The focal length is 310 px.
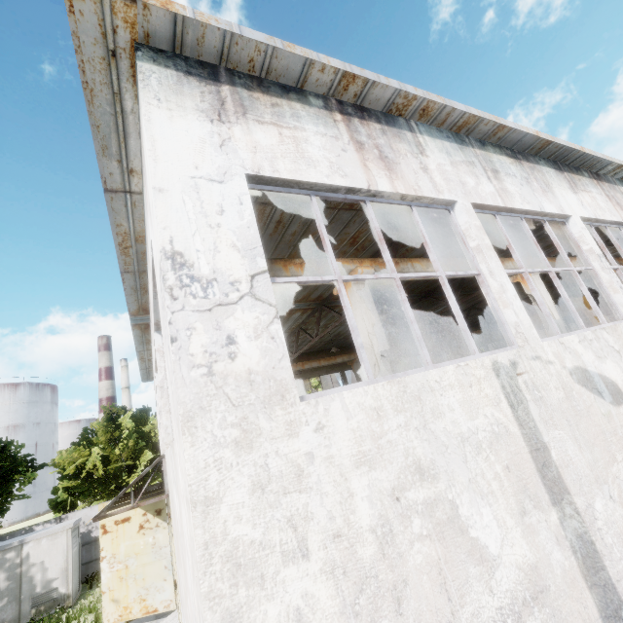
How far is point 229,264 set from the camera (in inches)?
120

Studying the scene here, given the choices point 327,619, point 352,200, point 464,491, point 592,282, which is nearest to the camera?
point 327,619

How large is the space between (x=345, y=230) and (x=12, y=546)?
20.6 metres

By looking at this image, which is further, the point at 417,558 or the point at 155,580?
the point at 155,580

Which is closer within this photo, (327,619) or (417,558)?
(327,619)

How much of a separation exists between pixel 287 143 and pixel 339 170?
0.78 metres

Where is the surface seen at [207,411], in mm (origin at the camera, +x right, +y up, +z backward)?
(-814, -784, -2447)

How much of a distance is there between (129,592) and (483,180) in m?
16.7

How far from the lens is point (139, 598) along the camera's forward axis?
11.0m

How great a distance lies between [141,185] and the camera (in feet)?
18.9

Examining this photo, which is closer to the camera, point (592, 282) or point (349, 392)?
point (349, 392)

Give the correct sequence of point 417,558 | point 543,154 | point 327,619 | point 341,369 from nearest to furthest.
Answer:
point 327,619, point 417,558, point 543,154, point 341,369

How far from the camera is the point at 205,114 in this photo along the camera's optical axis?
3.73 meters

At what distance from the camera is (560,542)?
3.35 m

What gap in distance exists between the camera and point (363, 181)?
4492 millimetres

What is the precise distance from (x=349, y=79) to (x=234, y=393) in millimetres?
5007

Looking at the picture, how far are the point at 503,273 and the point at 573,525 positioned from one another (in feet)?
11.2

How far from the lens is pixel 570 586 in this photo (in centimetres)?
318

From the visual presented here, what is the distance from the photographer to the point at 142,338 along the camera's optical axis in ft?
42.7

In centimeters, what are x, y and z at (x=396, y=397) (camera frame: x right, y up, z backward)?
(88, -89, -323)

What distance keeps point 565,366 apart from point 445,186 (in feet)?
11.3

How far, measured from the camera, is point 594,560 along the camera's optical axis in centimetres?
345

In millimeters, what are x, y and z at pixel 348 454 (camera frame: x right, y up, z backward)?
(325, -1271, -2775)
